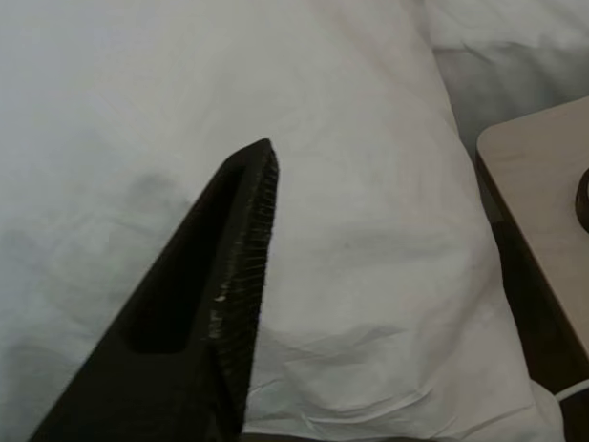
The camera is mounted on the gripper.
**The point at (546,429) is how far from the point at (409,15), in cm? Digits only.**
24.3

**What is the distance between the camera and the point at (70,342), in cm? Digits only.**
35.6

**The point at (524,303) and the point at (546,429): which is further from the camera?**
point at (524,303)

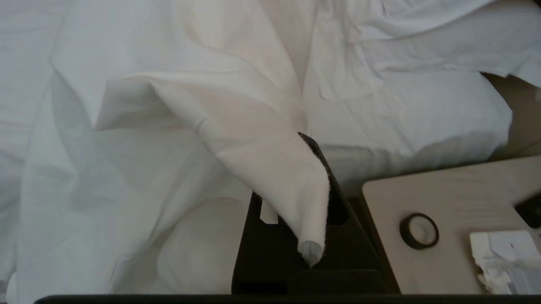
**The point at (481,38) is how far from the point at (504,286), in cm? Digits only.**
43.8

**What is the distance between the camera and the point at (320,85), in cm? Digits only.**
47.2

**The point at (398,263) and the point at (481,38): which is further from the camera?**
point at (481,38)

